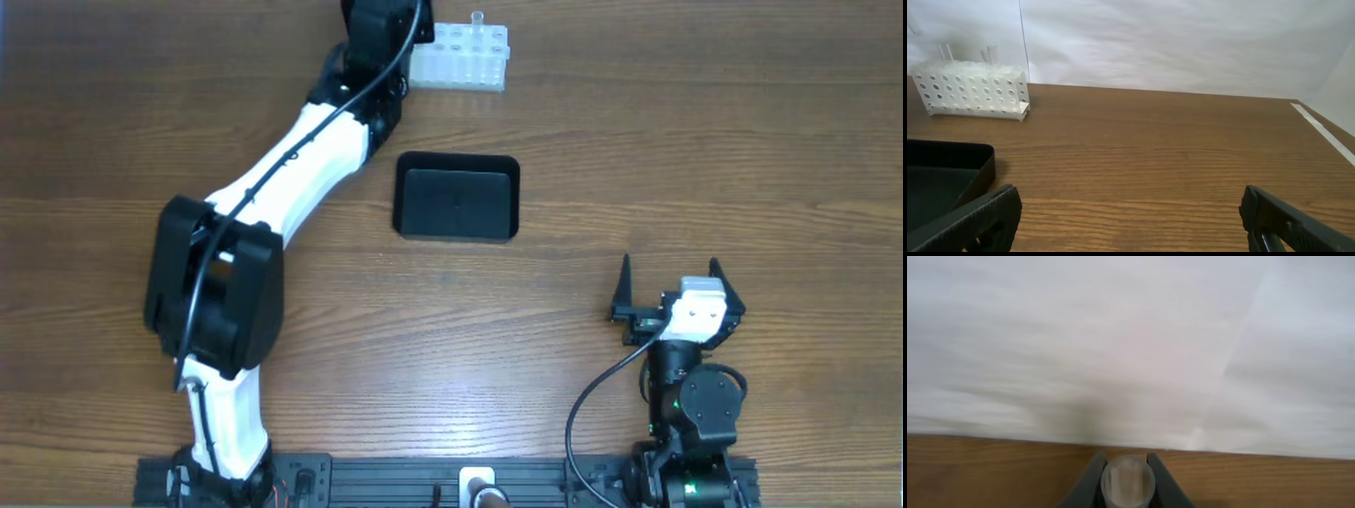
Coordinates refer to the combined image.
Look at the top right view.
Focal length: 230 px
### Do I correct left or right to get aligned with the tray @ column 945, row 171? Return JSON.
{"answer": "left"}

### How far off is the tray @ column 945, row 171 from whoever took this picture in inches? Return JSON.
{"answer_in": 12.9}

